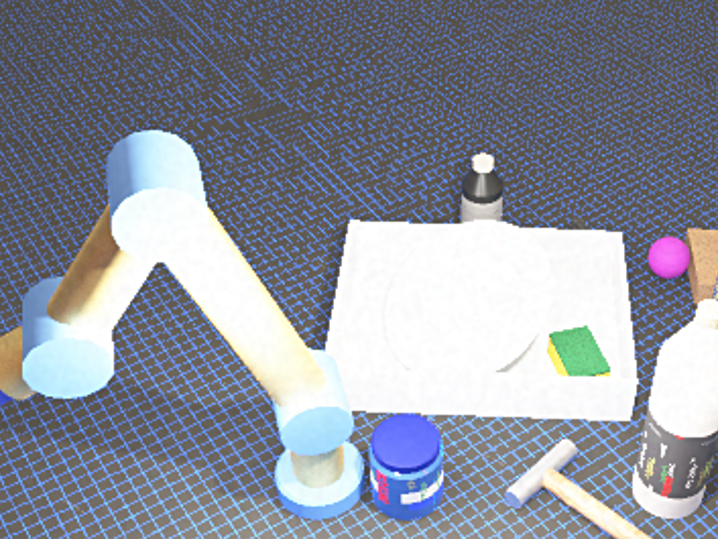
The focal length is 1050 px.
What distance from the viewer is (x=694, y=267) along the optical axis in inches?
59.26

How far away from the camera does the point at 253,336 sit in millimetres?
1070

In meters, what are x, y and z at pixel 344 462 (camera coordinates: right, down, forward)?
(-0.017, 0.234, 1.279)

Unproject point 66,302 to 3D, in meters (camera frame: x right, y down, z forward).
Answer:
(-0.266, 0.031, 1.013)

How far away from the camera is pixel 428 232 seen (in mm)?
1550

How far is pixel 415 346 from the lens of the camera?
1436mm

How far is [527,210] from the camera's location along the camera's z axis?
168.1cm

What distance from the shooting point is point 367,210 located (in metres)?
1.699

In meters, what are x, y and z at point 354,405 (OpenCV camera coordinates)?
(-0.005, 0.178, 1.379)

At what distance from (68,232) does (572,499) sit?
89.4cm

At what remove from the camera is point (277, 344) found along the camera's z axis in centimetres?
109.1

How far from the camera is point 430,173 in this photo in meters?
1.765

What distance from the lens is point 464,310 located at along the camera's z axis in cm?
143.7

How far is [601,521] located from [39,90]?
1.312 m
